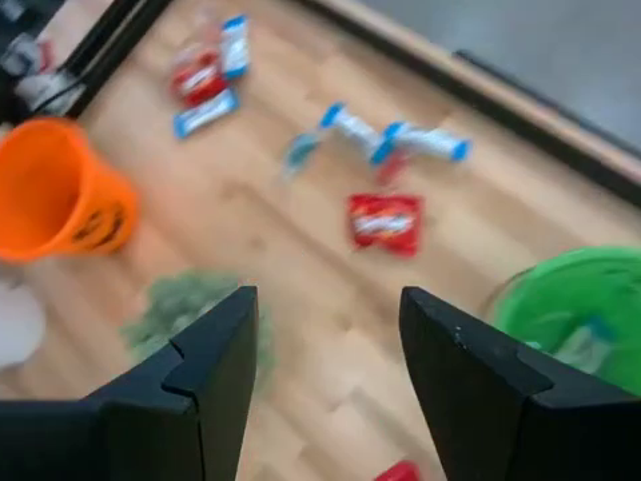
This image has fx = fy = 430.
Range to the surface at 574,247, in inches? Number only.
17.6

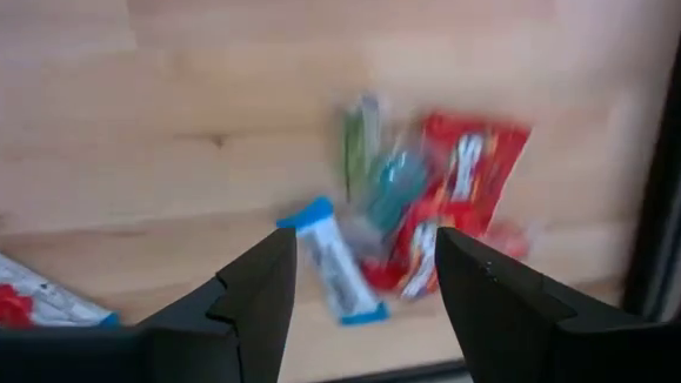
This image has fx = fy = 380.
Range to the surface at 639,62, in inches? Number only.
8.5

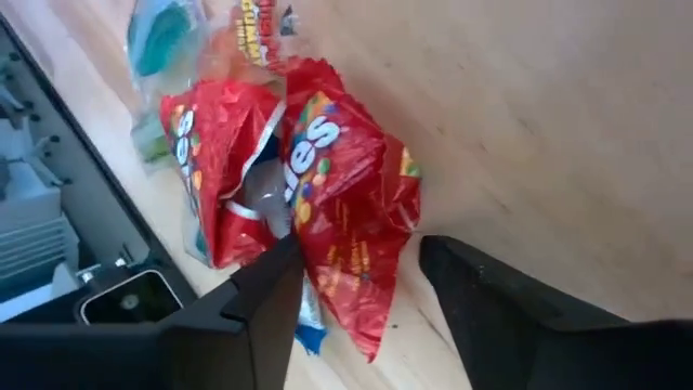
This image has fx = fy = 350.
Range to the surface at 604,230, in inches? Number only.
3.0

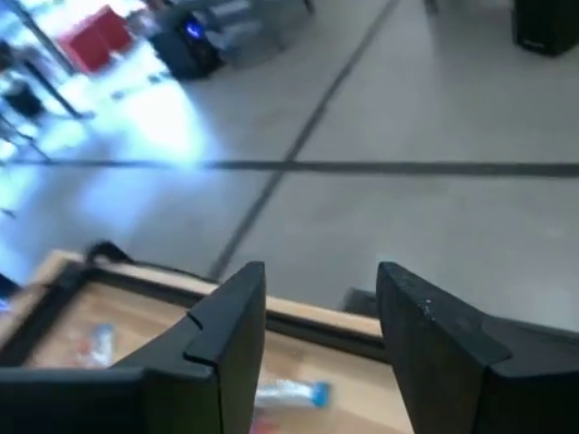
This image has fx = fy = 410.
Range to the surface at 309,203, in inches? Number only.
75.1

